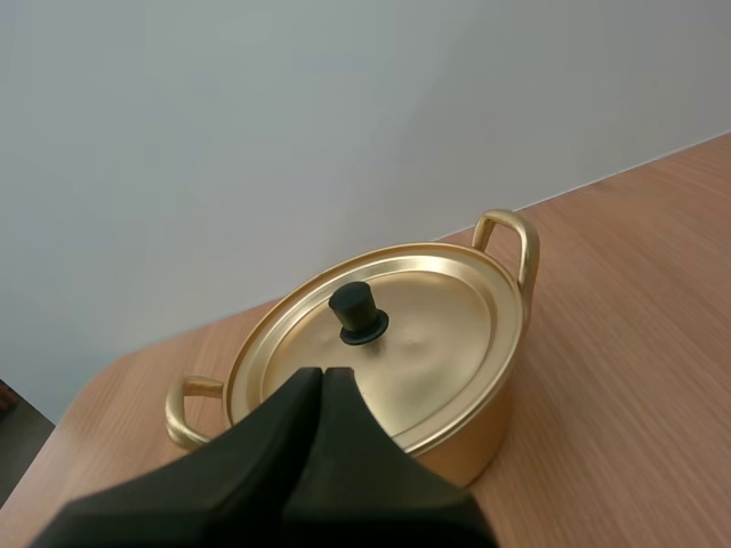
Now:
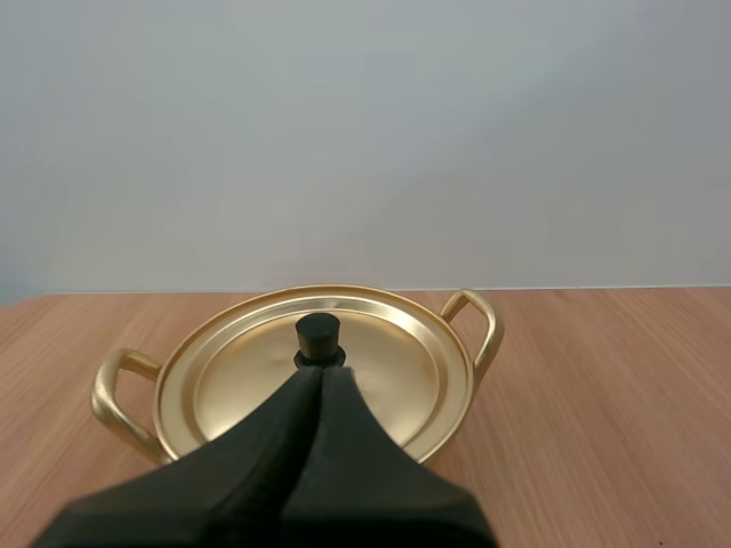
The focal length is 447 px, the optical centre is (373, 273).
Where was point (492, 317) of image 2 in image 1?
[522, 230]
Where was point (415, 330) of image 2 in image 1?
[451, 270]
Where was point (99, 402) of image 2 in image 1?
[174, 431]
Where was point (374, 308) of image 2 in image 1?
[404, 264]
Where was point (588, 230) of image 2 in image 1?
[608, 107]
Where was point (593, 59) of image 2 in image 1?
out of view
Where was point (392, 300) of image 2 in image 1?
[420, 250]
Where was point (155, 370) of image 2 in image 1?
[220, 388]
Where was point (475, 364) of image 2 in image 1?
[520, 283]
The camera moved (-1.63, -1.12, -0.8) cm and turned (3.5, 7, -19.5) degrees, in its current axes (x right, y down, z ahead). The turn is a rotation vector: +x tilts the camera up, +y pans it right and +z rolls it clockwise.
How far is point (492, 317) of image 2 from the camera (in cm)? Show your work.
Same point in image 1: (522, 230)
Lens distortion: small
Corrected for the turn = (522, 230) rotated by (-3.5, -7, 19.5) degrees = (465, 299)
Shift in x = 465 - 492 = -27 px
Pixels from centre = 465 - 373 = 92 px
Depth = (focal length * move right - pixels from centre * move ahead) / shift = (447 * (-1.63) - 92 * (-0.8)) / (-27) = (-728.61 - (-73.6)) / (-27) = -655.01 / (-27) = 24.3 cm
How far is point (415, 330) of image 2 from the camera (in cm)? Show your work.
Same point in image 1: (451, 270)
Lens distortion: small
Corrected for the turn = (451, 270) rotated by (-3.5, -7, 19.5) degrees = (389, 314)
Shift in x = 389 - 415 = -26 px
Pixels from centre = 389 - 373 = 16 px
Depth = (focal length * move right - pixels from centre * move ahead) / shift = (447 * (-1.63) - 16 * (-0.8)) / (-26) = (-728.61 - (-12.8)) / (-26) = -715.81 / (-26) = 27.5 cm
